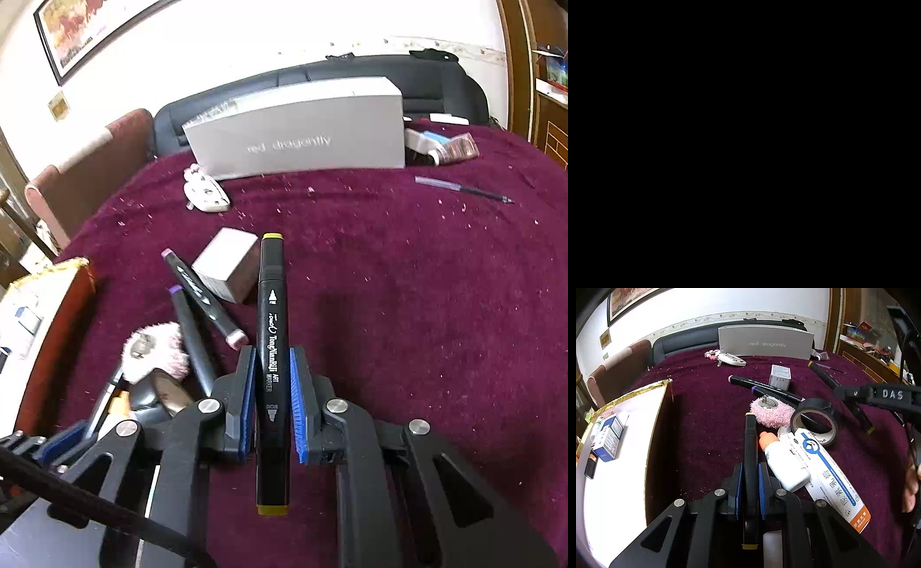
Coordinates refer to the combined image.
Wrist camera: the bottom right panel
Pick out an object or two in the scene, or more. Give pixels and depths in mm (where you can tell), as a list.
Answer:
- orange-tipped marker (750,452): 125 mm
- blue-and-white carton (608,437)

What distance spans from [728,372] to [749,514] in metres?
0.287

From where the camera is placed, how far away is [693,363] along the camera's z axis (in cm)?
34.1

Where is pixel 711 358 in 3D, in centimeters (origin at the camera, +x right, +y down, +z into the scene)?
(-11.4, -23.0, 34.5)

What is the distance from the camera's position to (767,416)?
150 mm

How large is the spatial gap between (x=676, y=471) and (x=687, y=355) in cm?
48.5

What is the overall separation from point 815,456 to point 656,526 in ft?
0.449

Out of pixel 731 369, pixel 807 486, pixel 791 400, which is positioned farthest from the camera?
pixel 731 369

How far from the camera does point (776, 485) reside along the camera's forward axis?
3.43 inches

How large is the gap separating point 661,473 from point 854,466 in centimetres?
23.5

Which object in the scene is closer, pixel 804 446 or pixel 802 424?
pixel 804 446

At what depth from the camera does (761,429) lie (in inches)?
6.10

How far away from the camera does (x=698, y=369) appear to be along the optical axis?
309mm

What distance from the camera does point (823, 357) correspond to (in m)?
0.375

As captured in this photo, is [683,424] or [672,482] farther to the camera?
[683,424]

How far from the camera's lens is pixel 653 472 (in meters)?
0.097

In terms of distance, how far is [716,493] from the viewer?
0.077 metres

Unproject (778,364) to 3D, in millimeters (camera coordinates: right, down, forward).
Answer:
(81, -189, 318)
